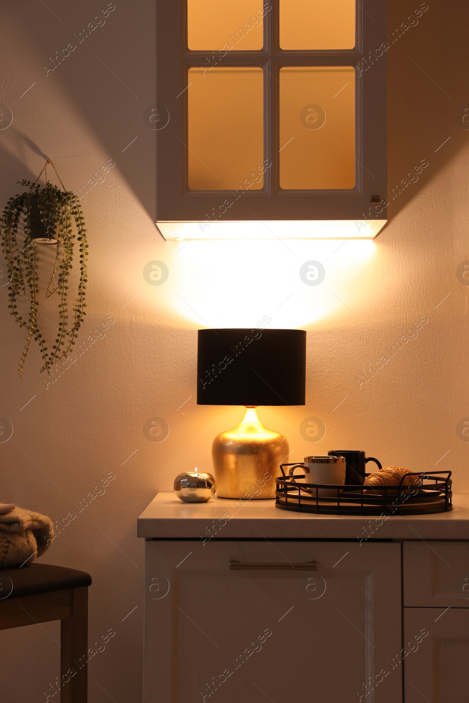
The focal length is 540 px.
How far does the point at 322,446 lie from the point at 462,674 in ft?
2.42

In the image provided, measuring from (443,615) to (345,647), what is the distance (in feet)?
0.79

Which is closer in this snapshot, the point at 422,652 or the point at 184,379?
the point at 422,652

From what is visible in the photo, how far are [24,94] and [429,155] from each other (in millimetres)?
1412

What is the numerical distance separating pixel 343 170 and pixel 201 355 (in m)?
0.66

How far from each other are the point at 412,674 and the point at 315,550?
35 centimetres

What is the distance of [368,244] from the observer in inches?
72.1

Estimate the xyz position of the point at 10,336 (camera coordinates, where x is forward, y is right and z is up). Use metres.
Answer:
(1.83, -0.76, 0.05)

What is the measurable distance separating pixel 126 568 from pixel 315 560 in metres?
0.76

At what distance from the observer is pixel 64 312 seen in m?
1.81

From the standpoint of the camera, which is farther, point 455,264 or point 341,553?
point 455,264

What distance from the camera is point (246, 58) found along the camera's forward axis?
1.54 metres

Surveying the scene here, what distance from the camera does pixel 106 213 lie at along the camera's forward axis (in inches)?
73.0

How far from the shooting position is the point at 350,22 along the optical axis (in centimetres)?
154

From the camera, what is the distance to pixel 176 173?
1524mm

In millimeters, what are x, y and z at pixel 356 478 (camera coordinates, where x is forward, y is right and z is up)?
(1533, 346, -359)

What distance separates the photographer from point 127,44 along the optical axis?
73.9 inches

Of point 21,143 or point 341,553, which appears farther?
point 21,143

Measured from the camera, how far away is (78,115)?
187cm

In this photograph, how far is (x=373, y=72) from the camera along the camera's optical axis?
4.95ft

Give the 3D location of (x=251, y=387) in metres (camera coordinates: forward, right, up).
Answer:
(1.53, 0.05, -0.10)
